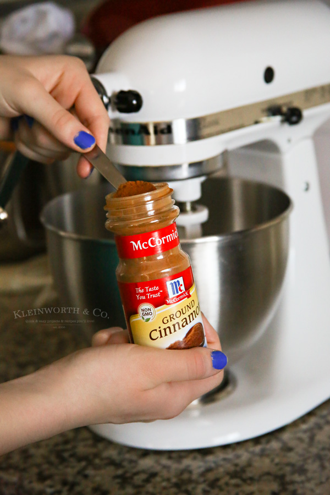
Q1. Distance, the spice jar at <154, 271> to the bowl rim at <196, 240>? Reply in plain English.
A1. I get 15.5 cm.

Q2. Tell me how far into the scene the bowl rim sits, measured from the camera. Reply in plain English.
A2. About 71.0 cm.

Q3. what length is the spice jar at <154, 271>
Reply in plain English.
A3. around 10.1 cm

Q4. Find the distance between the spice jar at <154, 271> and the camera. Reply in plain English.
A4. It's 56.0 cm away.

Q5. How wide is the spice jar at <154, 271> where the fingers would close on it? Reply in plain English.
A5. That'd be about 4.7 cm.

Q6. What's the biggest dimension of the bowl rim? Reply in plain English.
A6. 20.8 cm end to end.

